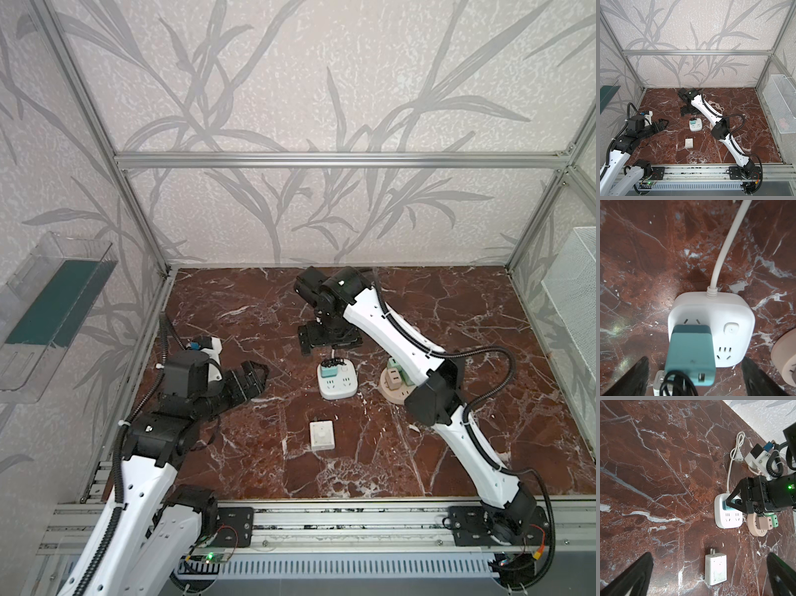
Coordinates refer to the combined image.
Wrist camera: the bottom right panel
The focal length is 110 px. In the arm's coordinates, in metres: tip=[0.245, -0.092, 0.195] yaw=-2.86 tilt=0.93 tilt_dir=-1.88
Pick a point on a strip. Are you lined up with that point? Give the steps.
Strip: pixel (726, 519)
Spot straight below the gripper: (657, 541)
Gap right in the image: about 0.175 m
Gap up in the image: about 0.048 m
Image right, in the arm's axes = (cos(yaw), sin(yaw)) = (cos(-2.86), sin(-2.86)) = (-0.961, -0.278)
Image up, in the arm's axes = (-sin(yaw), cos(yaw)) = (0.278, -0.961)
Move = gap right * image right + gap up * image up = 0.175 * (-0.961, -0.278) + 0.048 * (0.278, -0.961) = (-0.155, -0.095) m
Target = tip + move = (0.245, -0.092) + (-0.155, -0.095) = (0.090, -0.187) m
Distance to move = sqrt((-0.155)^2 + (-0.095)^2) = 0.182 m
Lined up (within 0.02 m)? 0.182 >= 0.02, so no
